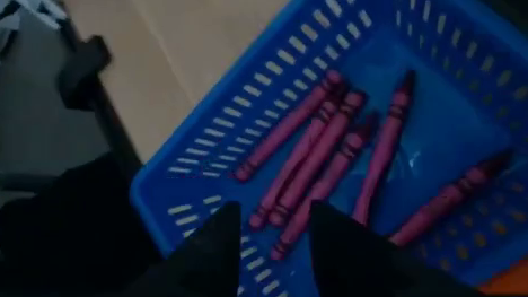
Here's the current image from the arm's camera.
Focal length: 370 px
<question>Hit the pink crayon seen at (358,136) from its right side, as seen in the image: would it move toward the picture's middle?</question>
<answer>yes</answer>
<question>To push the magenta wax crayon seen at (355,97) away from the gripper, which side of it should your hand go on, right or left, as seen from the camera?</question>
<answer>left</answer>
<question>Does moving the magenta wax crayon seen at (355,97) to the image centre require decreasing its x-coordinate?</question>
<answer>yes</answer>
